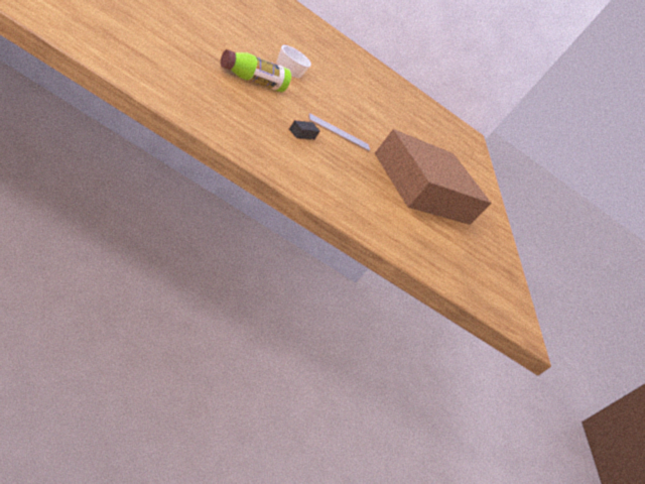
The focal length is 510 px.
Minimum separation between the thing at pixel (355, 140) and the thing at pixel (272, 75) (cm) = 5.8
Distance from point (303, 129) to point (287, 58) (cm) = 25.1
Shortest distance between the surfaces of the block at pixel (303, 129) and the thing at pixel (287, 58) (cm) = 20.1
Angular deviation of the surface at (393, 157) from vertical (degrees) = 0
